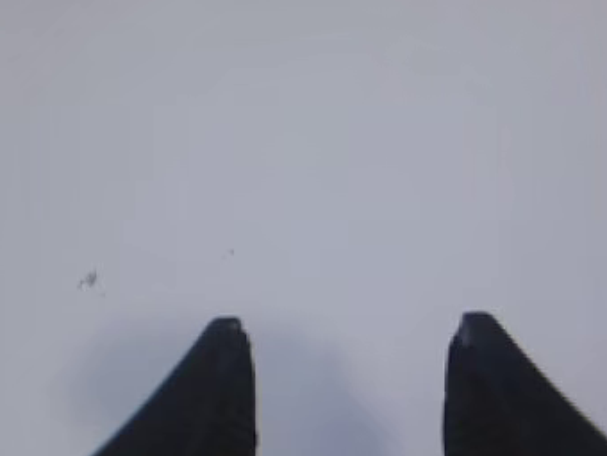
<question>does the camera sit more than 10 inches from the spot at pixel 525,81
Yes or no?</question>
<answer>yes</answer>
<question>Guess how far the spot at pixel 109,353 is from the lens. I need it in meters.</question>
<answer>0.344 meters</answer>
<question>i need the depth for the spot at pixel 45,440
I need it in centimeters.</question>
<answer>33.2 centimeters</answer>
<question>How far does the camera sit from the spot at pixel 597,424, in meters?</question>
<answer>0.319 meters</answer>
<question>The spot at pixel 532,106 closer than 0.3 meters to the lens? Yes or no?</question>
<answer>no</answer>
